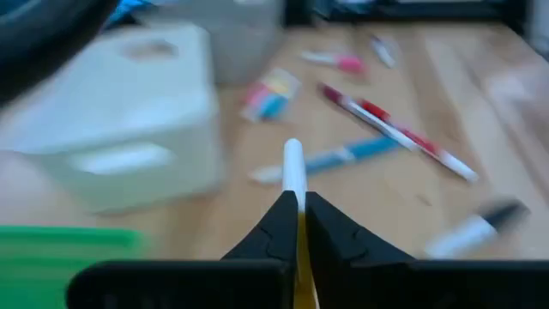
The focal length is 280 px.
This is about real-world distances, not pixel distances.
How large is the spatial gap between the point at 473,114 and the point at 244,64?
271mm

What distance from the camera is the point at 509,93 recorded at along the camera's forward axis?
1.066ft

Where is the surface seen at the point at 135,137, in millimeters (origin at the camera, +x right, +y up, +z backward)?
(-95, 13, -186)

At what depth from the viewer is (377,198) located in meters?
0.231

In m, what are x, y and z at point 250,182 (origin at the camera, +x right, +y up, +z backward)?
(-0.024, -0.023, -0.254)

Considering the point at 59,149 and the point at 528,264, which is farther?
the point at 59,149

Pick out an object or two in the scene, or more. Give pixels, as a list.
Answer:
- marker (292,165)

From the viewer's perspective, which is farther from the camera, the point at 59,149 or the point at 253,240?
the point at 59,149

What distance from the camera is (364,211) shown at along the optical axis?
22.3 cm

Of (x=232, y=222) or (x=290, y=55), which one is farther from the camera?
(x=290, y=55)

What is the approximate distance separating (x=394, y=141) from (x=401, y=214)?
83 mm

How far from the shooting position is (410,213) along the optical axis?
21.8cm

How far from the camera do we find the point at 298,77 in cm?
38.3

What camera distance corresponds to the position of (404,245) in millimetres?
200

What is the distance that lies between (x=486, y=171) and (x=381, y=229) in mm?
119

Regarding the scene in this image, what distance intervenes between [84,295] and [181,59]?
0.317m

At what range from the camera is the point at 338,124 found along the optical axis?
0.305m

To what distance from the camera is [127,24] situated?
23.38 inches
